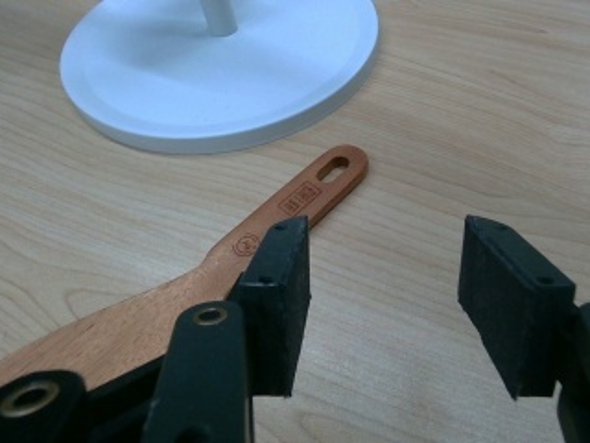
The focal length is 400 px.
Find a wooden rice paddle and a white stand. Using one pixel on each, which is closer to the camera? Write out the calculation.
Wooden rice paddle: pixel (104, 346), depth ≈ 15.5 cm
White stand: pixel (187, 82), depth ≈ 23.9 cm
Compare the depths: 15.5 < 23.9
Closer: wooden rice paddle
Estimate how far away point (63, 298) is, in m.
0.174
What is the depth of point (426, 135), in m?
0.222
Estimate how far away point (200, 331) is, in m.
0.066
